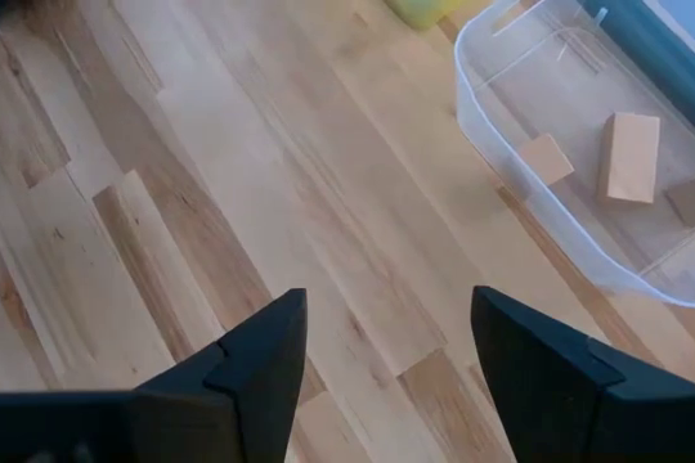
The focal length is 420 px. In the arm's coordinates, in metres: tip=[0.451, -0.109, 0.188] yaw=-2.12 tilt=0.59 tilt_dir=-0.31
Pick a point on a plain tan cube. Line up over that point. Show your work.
Plain tan cube: pixel (631, 129)
Going straight down, the gripper lands at: (410, 315)
Gap right in the picture ≈ 0.153 m
Gap up in the picture ≈ 0.124 m
Picture right, in the arm's axes = (cos(yaw), sin(yaw)) = (cos(-2.12), sin(-2.12)) = (-0.522, -0.853)
Picture up, in the arm's axes = (-sin(yaw), cos(yaw)) = (0.853, -0.522)
Move = gap right × picture right + gap up × picture up = 0.153 × (-0.522, -0.853) + 0.124 × (0.853, -0.522) = (0.026, -0.195) m
New position = tip + move = (0.451, -0.109) + (0.026, -0.195) = (0.477, -0.304) m
Distance to move = √(0.026² + (-0.195)²) = 0.197 m
Lined up already (within 0.02 m)? 0.197 ≥ 0.02, so no
